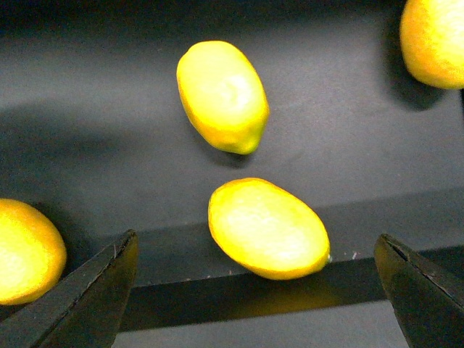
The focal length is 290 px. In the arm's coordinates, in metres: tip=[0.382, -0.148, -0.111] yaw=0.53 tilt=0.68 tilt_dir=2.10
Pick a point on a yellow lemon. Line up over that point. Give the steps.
Yellow lemon: pixel (268, 228)
Where the gripper would land: (244, 234)
Gap right in the picture ~ 0.014 m
Gap up in the picture ~ 0.004 m
Picture right, in the arm's axes = (cos(yaw), sin(yaw)) = (cos(0.53), sin(0.53)) = (0.863, 0.506)
Picture up, in the arm's axes = (-sin(yaw), cos(yaw)) = (-0.506, 0.863)
Move = gap right * picture right + gap up * picture up = 0.014 * (0.863, 0.506) + 0.004 * (-0.506, 0.863) = (0.010, 0.011) m
New position = tip + move = (0.382, -0.148) + (0.010, 0.011) = (0.392, -0.137) m
Distance to move = sqrt(0.010**2 + 0.011**2) = 0.015 m
Lined up already (within 0.02 m)? 0.015 < 0.02, so yes
